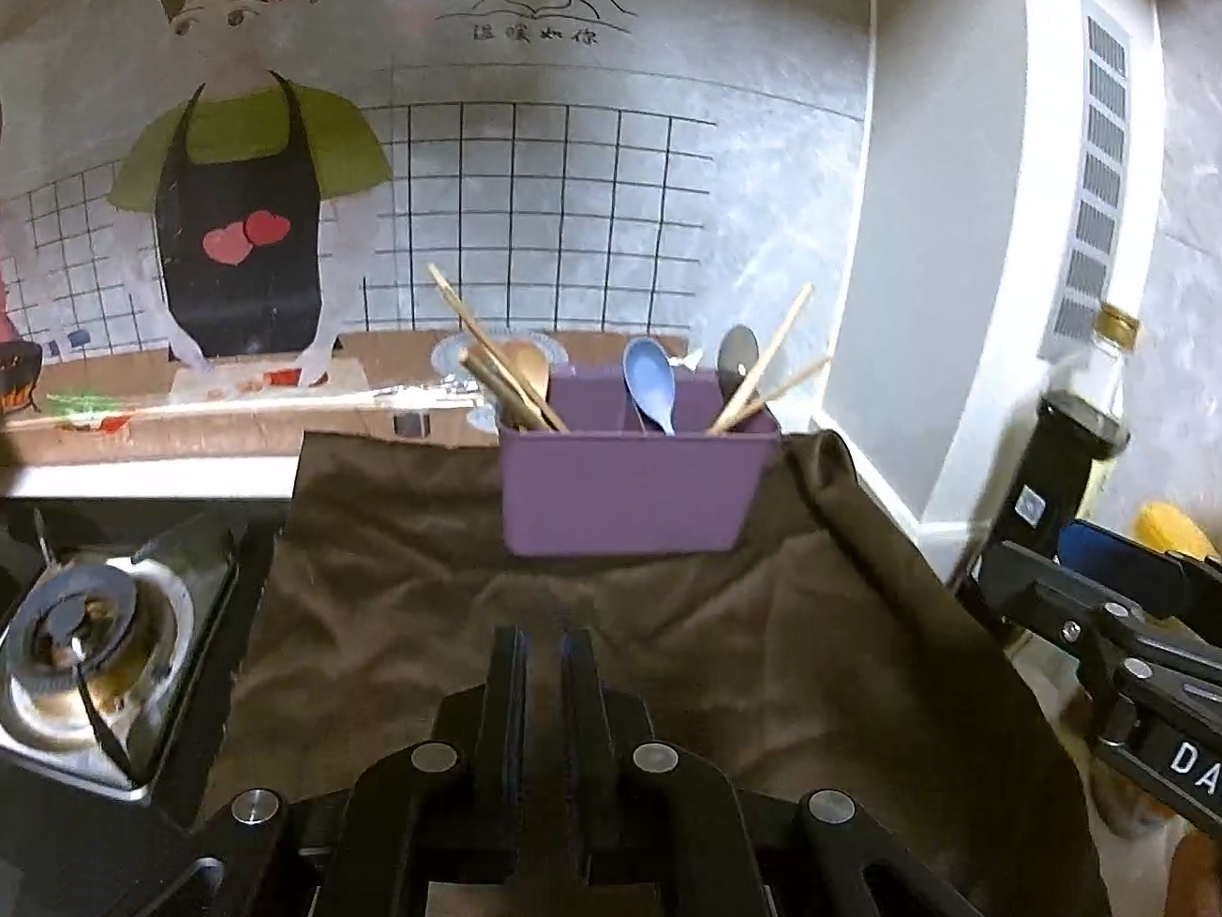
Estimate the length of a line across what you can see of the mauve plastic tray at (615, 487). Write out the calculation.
True size ~ 18.0 cm
Opposite edges: (501, 463), (768, 458)
Size in the image = sqrt((768 - 501)**2 + (463 - 458)**2) = 267 px
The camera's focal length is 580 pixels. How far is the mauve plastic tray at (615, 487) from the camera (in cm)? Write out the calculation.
Distance = focal length * true size / size in the image = 580 * 18.0 / 267 = 39.1 cm
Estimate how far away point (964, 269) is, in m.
0.298
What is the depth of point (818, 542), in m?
0.412
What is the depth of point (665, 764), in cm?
7.4
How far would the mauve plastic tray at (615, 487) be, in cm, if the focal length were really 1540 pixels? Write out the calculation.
Distance = focal length * true size / size in the image = 1540 * 18.0 / 267 = 103.8 cm
